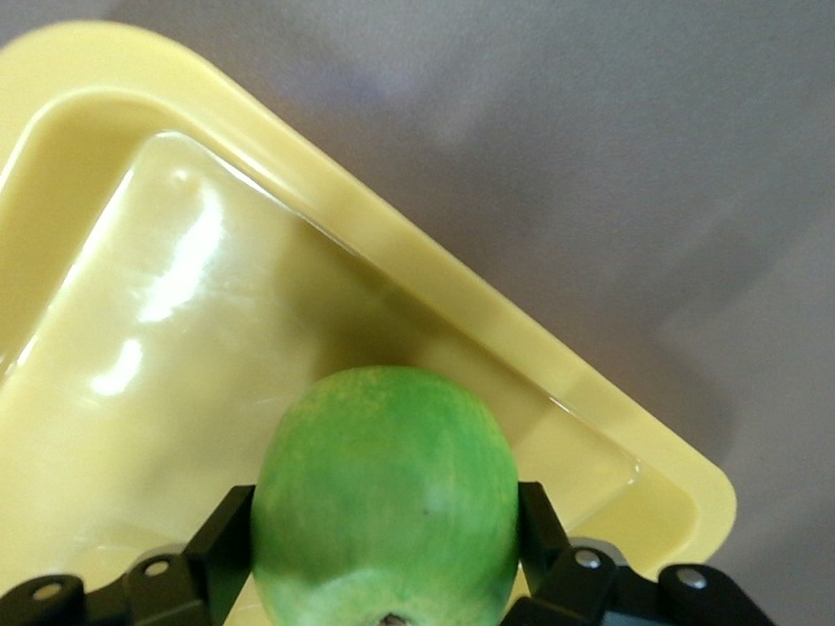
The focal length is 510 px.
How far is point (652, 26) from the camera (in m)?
0.133
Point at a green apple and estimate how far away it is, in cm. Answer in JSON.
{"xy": [384, 502], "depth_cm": 12.0}
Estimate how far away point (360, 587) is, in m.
0.116
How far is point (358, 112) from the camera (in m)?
0.139
